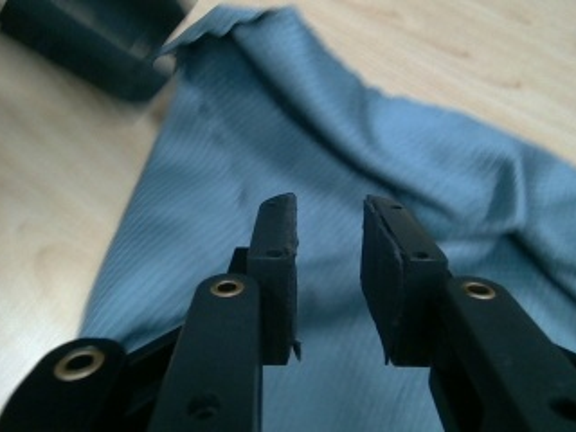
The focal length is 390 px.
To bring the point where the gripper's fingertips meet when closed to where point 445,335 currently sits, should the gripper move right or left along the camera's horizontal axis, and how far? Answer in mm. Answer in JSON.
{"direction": "right", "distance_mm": 17}

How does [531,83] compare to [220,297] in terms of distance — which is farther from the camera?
[531,83]

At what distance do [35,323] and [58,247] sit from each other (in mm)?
29

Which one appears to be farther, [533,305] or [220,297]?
[533,305]

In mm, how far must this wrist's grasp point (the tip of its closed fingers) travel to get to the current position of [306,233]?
40

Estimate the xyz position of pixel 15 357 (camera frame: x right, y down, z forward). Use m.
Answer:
(-0.091, 0.047, 0.132)

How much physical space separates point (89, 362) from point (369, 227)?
0.210ft

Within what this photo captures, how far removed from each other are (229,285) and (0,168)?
149 mm

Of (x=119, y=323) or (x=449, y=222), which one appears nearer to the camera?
(x=119, y=323)

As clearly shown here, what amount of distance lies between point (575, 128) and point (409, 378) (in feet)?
0.522

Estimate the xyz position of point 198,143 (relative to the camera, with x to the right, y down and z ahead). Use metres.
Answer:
(-0.038, -0.031, 0.170)

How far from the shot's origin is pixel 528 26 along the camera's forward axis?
0.774 feet

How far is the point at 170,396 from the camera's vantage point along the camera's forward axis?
0.162 feet

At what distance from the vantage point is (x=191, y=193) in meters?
0.159

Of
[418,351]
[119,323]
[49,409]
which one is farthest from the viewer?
[119,323]

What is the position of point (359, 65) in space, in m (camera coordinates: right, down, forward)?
(0.038, -0.081, 0.209)

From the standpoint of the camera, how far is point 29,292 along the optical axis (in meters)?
0.142

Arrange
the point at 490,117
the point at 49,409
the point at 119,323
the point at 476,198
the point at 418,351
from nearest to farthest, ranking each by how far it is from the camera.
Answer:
the point at 49,409, the point at 418,351, the point at 119,323, the point at 476,198, the point at 490,117

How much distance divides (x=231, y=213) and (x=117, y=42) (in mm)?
74

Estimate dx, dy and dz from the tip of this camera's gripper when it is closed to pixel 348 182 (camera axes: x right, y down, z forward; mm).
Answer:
(14, -21, 53)

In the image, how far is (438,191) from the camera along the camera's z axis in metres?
0.147

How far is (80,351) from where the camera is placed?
0.061 m

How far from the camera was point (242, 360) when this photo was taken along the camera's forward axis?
0.055 m

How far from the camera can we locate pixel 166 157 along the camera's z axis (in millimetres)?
167

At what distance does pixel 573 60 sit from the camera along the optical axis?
22.2cm

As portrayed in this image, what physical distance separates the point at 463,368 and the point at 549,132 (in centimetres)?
18.0

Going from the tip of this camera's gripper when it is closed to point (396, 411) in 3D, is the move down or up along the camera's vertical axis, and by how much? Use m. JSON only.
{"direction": "down", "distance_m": 0.058}
